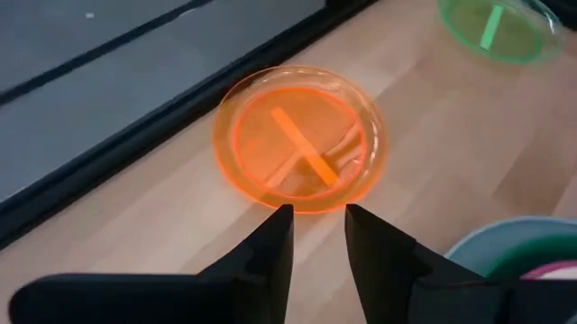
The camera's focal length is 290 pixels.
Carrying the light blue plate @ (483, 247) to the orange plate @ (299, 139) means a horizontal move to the left in the frame.
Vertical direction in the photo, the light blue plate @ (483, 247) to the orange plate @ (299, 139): up.
